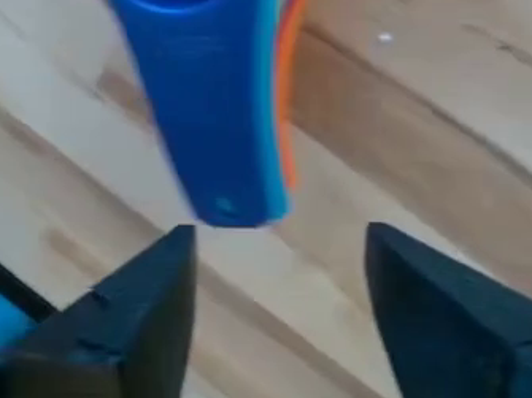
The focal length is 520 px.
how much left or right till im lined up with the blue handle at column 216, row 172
left 1.8 cm
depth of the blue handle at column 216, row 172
16.9 cm
